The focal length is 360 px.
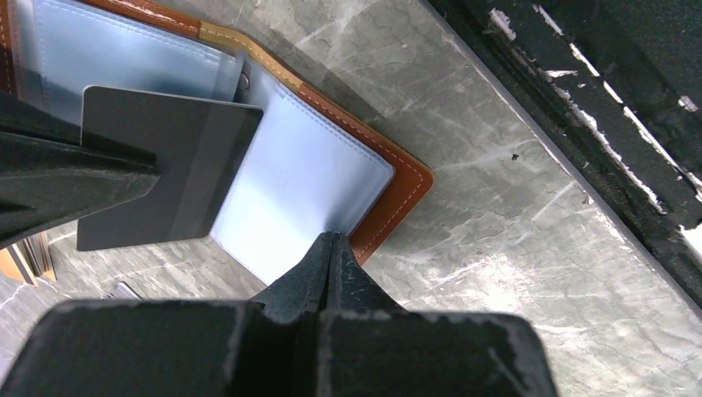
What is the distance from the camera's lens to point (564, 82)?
0.327 feet

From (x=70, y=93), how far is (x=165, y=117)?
40 mm

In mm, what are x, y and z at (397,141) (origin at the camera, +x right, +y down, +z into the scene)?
(17, -21, 129)

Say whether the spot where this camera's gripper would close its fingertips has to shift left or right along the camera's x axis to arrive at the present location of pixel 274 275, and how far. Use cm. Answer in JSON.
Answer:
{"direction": "left", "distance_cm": 3.0}

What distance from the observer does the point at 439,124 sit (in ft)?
0.393

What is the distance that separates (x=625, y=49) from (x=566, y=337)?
0.100 metres

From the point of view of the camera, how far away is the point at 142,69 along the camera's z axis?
0.126 m

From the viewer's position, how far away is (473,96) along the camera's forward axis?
11.2cm

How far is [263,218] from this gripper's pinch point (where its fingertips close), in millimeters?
35

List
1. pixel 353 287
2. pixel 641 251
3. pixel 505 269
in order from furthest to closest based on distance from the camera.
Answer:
pixel 505 269 > pixel 641 251 > pixel 353 287

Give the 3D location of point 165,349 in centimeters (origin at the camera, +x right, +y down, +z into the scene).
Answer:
(-1.6, 1.3, 3.1)

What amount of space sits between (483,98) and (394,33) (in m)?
0.035

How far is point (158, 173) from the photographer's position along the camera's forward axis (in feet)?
0.417

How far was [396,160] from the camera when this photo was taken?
4.97 inches

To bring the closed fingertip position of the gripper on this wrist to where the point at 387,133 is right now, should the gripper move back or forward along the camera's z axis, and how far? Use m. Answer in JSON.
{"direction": "back", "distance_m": 0.020}

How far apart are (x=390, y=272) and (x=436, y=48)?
9.0 cm

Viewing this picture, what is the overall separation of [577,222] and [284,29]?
0.120 metres

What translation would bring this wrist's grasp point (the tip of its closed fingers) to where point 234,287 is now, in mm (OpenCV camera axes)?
(-61, 33, 57)

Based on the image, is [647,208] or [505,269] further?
[505,269]

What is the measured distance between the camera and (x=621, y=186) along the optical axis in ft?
0.344

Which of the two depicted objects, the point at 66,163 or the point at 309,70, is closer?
the point at 66,163

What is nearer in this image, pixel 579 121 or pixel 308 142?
pixel 579 121

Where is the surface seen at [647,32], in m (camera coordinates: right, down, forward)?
(0.074, -0.042, 0.088)

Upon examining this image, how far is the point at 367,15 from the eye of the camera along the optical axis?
11.5 centimetres

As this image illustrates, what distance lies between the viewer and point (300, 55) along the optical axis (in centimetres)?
13.0

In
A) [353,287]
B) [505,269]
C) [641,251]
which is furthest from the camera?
[505,269]
